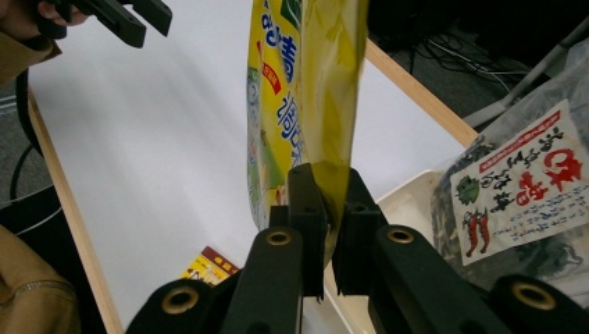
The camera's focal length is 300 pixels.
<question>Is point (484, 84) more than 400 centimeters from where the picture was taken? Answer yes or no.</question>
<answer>No</answer>
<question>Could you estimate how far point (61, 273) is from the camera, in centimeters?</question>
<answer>35.6 centimeters</answer>
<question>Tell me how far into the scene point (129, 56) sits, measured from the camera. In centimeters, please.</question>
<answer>47.1 centimeters</answer>
